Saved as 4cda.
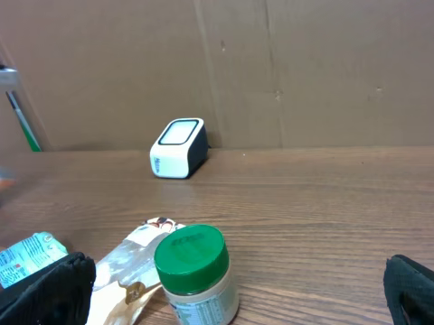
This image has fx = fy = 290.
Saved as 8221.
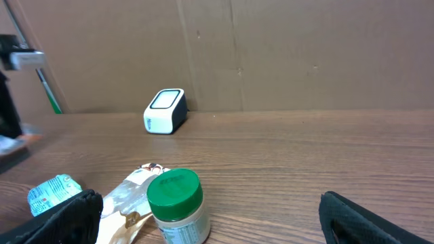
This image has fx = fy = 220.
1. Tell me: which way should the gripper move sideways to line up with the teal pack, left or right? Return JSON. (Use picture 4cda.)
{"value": "left"}
